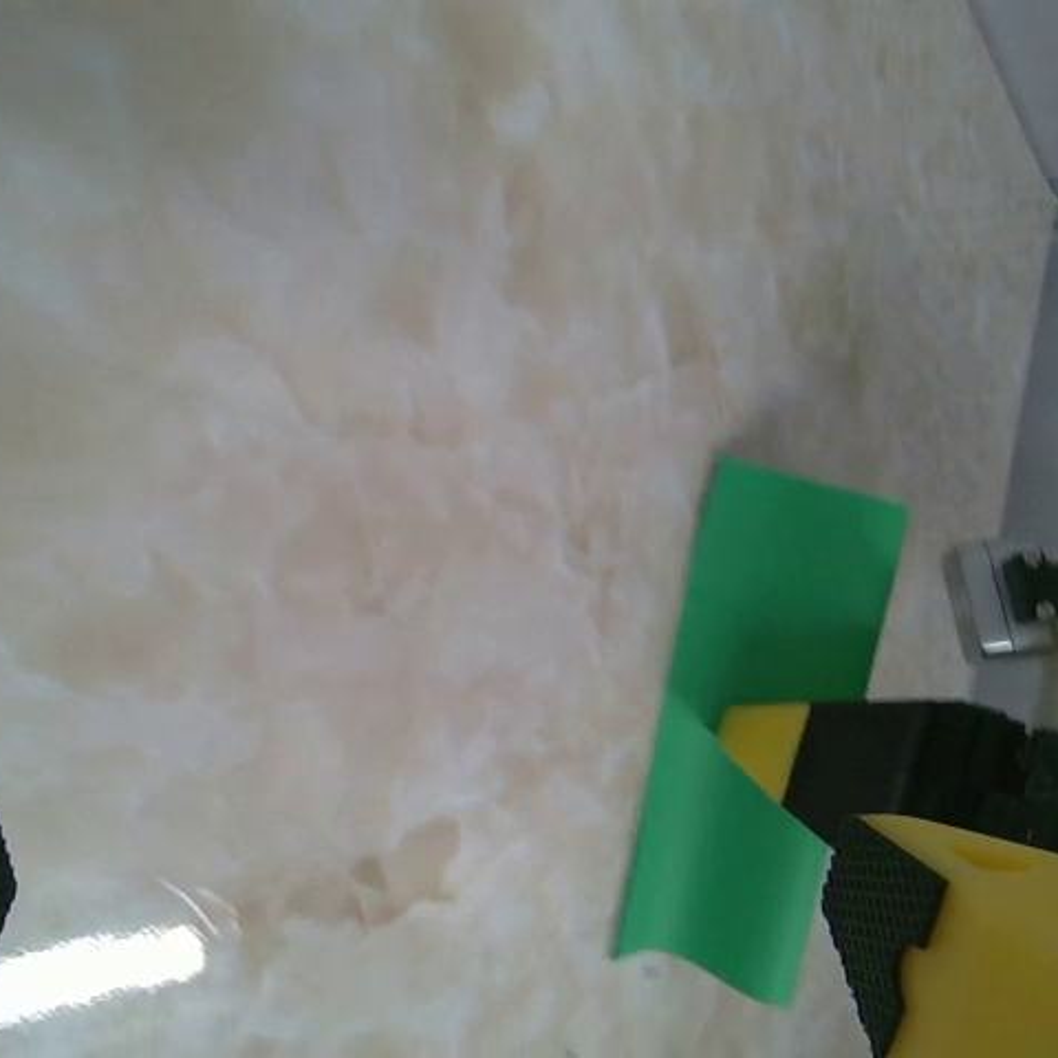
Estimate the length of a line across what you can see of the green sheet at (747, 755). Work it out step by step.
True size: about 18.8 cm
Endpoints: (698, 963), (812, 483)
Size in pixels = sqrt((812 - 698)^2 + (963 - 483)^2) = 493 px
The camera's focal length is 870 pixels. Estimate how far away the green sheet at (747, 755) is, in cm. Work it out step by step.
Depth = focal length * true size / size in pixels = 870 * 18.8 / 493 = 33.2 cm
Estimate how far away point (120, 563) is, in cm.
16.6
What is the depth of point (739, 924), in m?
0.33
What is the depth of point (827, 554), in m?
0.32
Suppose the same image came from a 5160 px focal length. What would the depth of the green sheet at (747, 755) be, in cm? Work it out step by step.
Depth = focal length * true size / size in pixels = 5160 * 18.8 / 493 = 196.8 cm
